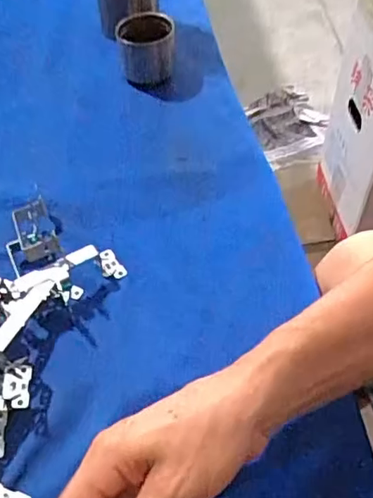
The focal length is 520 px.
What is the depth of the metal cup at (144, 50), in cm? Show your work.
Edges: (144, 11), (144, 89)
Real size ≈ 8.7 cm
Apparent size = 89 − 11 = 78 px
Depth = focal length × real size / apparent size = 520 × 8.7 / 78 = 58.0 cm
